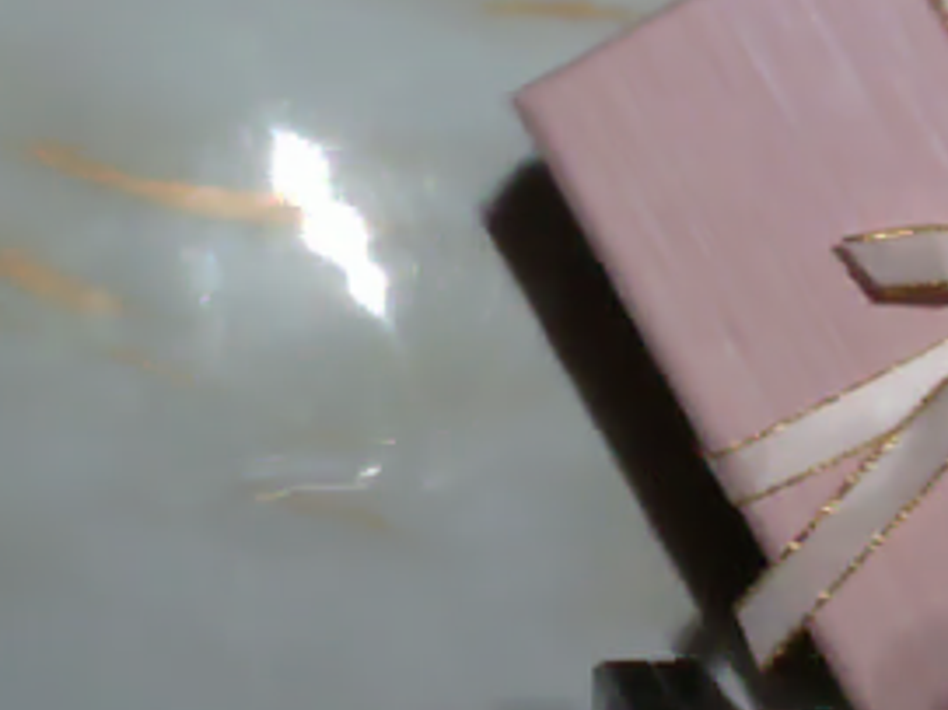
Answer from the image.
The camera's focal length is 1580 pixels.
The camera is 0.320 metres above the tabletop.
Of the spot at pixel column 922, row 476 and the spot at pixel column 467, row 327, the spot at pixel column 922, row 476 is higher.
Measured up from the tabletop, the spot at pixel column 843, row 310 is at 0.071 metres.
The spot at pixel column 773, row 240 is 0.070 metres above the tabletop.
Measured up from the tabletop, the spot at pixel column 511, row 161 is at 0.000 metres.
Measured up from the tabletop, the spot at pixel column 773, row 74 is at 0.074 metres.
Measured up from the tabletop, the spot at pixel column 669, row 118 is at 0.068 metres.
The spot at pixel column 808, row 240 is 0.071 metres above the tabletop.
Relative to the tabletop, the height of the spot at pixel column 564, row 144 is 0.063 metres.
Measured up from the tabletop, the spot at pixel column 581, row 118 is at 0.064 metres.
